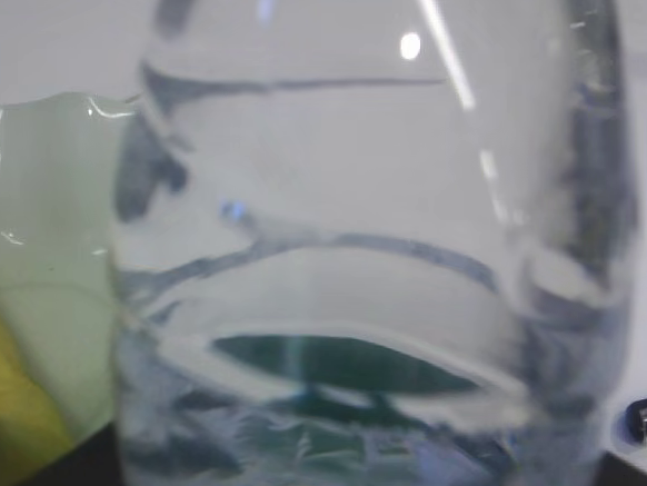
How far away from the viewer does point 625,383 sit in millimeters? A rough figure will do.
198 mm
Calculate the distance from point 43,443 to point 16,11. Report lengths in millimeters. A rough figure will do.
495 mm
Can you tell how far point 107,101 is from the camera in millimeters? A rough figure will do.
237 mm
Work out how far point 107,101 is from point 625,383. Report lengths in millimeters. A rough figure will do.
233 mm
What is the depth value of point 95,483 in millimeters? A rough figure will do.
67 mm
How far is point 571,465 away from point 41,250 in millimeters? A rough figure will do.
222 mm
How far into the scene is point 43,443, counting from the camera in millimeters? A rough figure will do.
156 mm
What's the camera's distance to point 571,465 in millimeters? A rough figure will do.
72 mm
